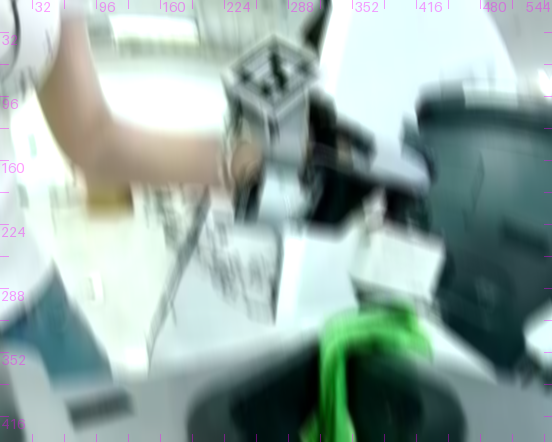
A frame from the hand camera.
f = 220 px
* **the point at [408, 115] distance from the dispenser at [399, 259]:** 58.9 cm
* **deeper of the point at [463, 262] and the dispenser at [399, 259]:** the point at [463, 262]
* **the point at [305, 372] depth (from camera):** 8.3 cm
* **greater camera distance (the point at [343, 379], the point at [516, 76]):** the point at [516, 76]
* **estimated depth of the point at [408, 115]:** 52.1 cm
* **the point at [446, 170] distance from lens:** 44.5 cm
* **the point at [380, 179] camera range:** 15.4 cm
